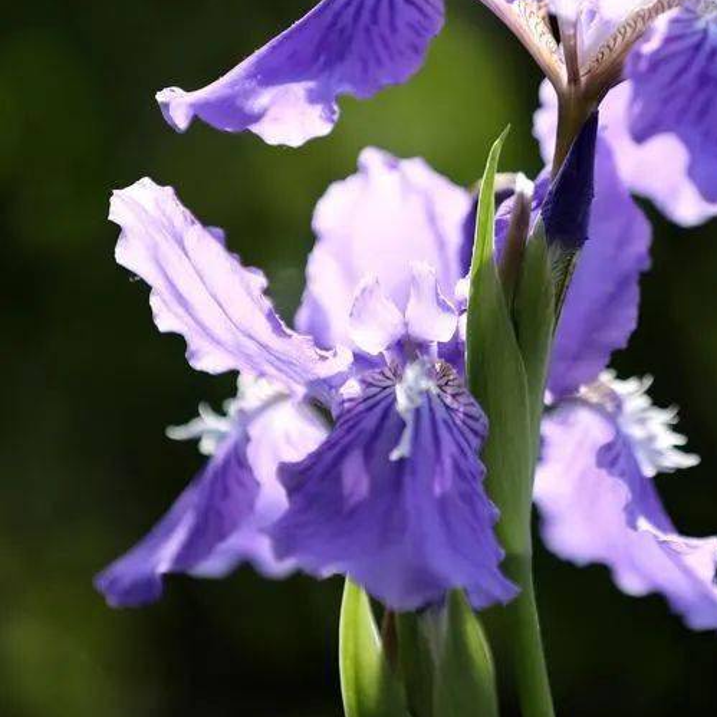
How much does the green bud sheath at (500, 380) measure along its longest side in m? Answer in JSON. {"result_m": 0.051}
